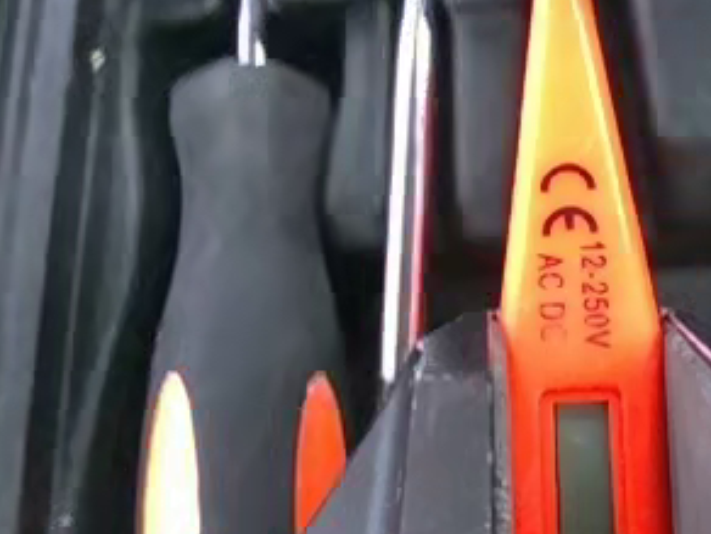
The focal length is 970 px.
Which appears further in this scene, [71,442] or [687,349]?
[71,442]

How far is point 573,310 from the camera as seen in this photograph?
0.304 feet

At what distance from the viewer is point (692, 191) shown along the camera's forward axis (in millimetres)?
104

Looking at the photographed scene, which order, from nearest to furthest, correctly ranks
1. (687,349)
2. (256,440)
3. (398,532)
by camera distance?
(398,532)
(687,349)
(256,440)

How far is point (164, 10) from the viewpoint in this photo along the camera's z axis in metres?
0.130

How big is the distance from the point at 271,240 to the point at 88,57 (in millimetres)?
34

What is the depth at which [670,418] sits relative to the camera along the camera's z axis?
8.7 centimetres

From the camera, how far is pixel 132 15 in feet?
0.425

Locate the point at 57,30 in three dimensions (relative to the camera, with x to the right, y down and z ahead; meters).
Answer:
(-0.036, -0.029, 0.124)

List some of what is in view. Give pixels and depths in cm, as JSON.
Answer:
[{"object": "tester pen", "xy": [570, 415], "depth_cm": 8.9}]

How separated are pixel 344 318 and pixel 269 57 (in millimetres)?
36

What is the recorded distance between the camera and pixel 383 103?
0.120 meters

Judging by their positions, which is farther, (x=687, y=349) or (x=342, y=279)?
(x=342, y=279)

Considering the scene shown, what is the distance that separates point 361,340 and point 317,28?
41 mm

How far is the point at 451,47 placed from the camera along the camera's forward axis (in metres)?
0.119

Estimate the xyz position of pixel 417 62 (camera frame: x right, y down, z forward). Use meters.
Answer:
(0.008, -0.025, 0.119)

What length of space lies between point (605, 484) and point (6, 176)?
0.080 m

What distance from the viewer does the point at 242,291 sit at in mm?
112
